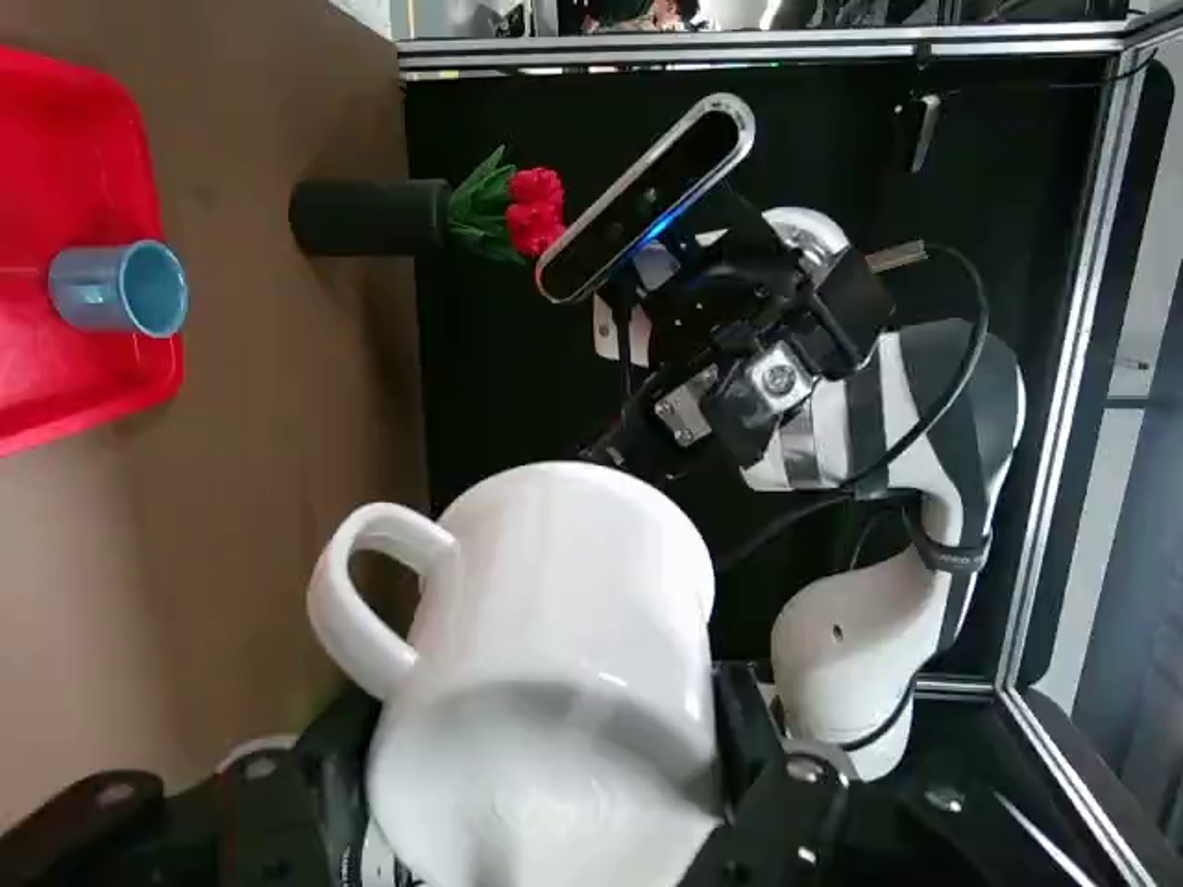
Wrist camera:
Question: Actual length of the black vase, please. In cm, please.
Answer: Approx. 20.0cm

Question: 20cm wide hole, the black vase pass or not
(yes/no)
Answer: Yes

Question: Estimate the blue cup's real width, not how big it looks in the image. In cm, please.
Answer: Approx. 6.4cm

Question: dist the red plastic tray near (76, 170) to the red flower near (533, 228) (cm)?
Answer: Approx. 45.5cm

